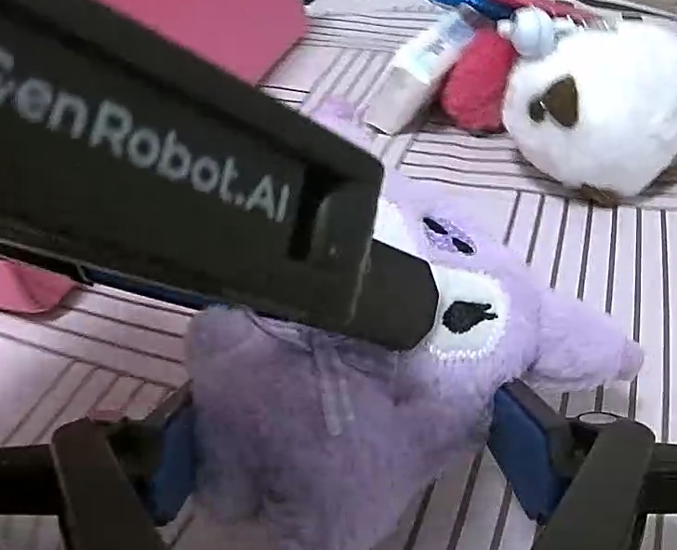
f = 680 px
How far is pixel (282, 28) from me, looking through this camera?
1: 44mm
2: 398mm
3: 191mm
4: 91mm
2
Let me know how far beyond pixel (357, 486) pixel (159, 351) sits along the viewing direction.
1: 54mm
2: 102mm
3: 371mm
4: 195mm
2
Measure pixel (401, 310) to pixel (357, 486), straight line.
1: 33mm
2: 68mm
1
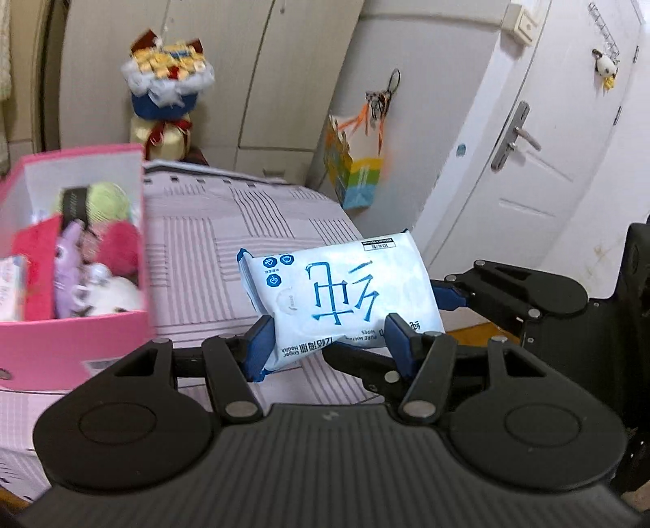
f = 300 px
How far is pixel (142, 156) from me, looking through this camera?
1: 244mm
2: 350mm
3: 170mm
2
Measure pixel (539, 70) to pixel (142, 156), straight line.
1: 666mm
2: 328mm
3: 948mm
4: 467mm
3
